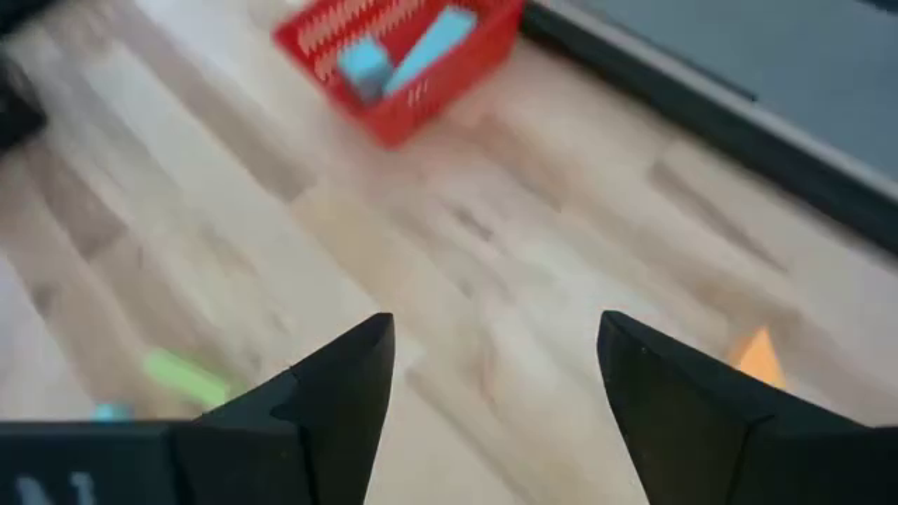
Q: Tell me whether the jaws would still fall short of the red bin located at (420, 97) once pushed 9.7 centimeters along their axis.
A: yes
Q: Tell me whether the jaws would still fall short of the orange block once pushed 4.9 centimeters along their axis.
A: yes
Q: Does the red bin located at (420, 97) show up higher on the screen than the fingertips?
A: yes
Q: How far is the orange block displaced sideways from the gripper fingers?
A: right by 14.0 centimeters
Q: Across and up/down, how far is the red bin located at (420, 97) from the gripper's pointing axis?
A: left by 3.5 centimeters, up by 4.9 centimeters
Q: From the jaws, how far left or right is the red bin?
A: left by 3.5 centimeters
